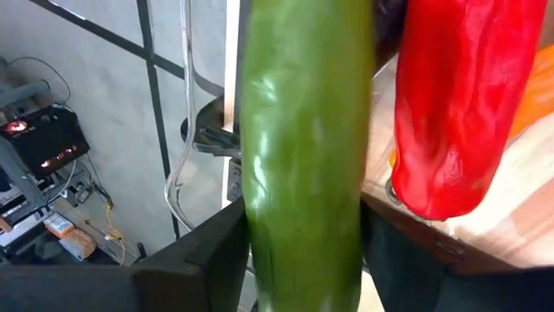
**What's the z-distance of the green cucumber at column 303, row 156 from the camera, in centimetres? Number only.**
8.0

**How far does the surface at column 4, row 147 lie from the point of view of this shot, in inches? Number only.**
83.2

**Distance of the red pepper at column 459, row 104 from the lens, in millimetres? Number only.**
103

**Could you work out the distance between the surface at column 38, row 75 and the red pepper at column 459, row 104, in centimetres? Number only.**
300.2

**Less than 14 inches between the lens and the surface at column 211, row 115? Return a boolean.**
True

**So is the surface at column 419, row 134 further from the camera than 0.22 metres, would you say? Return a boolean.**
False

